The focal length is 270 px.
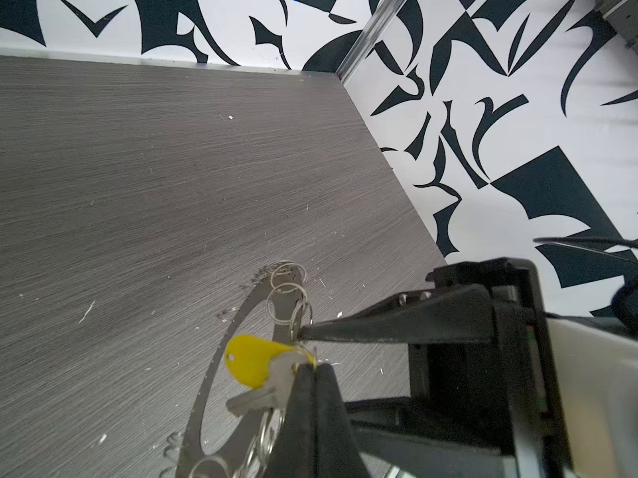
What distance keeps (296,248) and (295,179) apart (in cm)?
13.6

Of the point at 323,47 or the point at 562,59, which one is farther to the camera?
the point at 323,47

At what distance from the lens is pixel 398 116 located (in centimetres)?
73.7

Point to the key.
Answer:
[251,363]

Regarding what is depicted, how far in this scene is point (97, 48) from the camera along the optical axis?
40.3cm

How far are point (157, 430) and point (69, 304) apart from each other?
155mm

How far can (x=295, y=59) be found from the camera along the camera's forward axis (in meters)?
0.655

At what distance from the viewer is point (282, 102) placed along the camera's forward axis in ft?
1.917

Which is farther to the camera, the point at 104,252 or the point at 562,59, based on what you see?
the point at 562,59

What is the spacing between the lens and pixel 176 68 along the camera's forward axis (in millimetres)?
460

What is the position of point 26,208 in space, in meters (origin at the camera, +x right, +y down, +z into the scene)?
(-0.323, -0.032, 0.286)

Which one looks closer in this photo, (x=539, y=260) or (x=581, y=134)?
(x=581, y=134)

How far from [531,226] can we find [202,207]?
686 millimetres

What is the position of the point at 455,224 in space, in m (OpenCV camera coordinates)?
(0.365, -0.037, 0.725)

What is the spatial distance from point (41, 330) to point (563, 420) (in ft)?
1.311

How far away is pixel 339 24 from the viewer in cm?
63.7

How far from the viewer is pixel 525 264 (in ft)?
0.402

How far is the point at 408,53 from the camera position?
672 millimetres
